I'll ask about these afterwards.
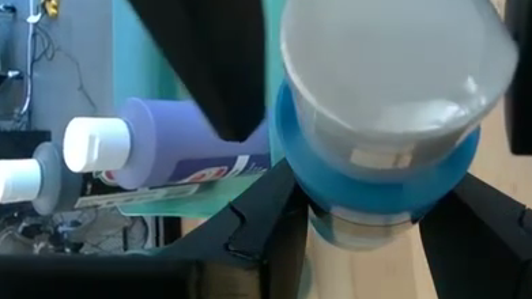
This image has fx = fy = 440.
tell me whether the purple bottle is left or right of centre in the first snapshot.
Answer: left
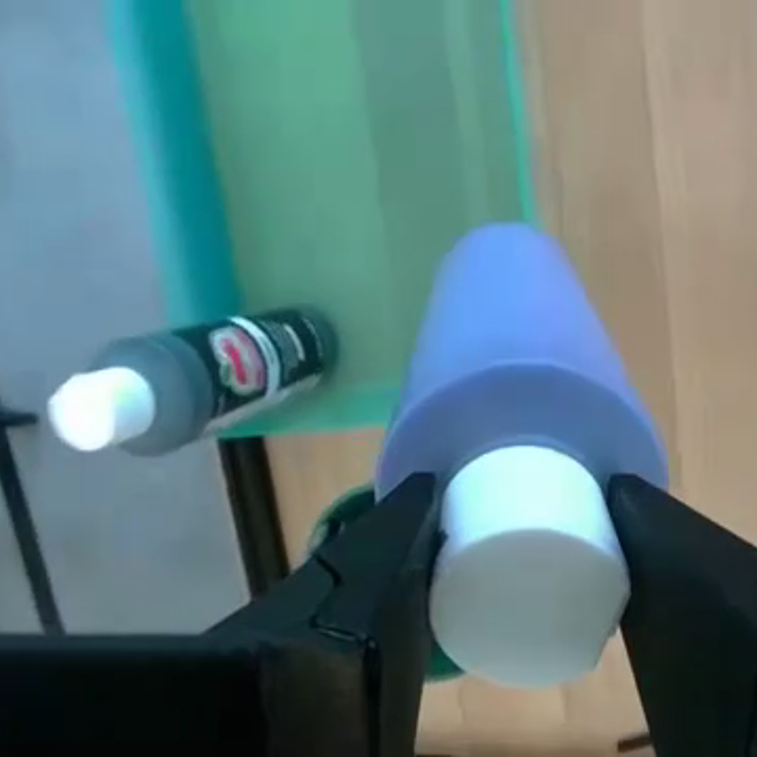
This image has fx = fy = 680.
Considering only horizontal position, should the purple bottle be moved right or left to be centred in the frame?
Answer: left
